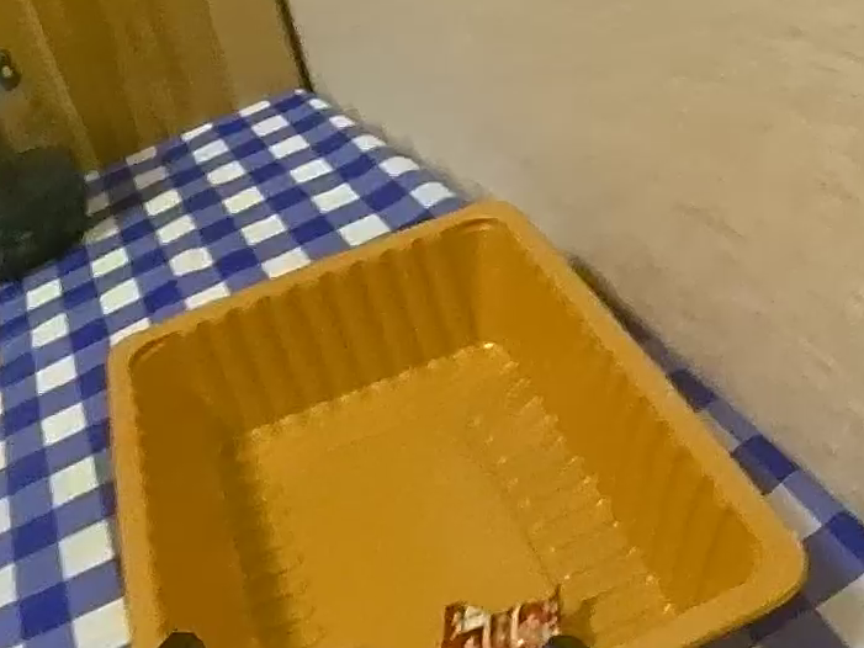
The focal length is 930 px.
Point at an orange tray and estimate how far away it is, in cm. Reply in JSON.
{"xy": [412, 423], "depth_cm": 44.6}
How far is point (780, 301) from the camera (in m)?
0.33
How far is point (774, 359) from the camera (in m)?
0.35
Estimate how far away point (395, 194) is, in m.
0.61
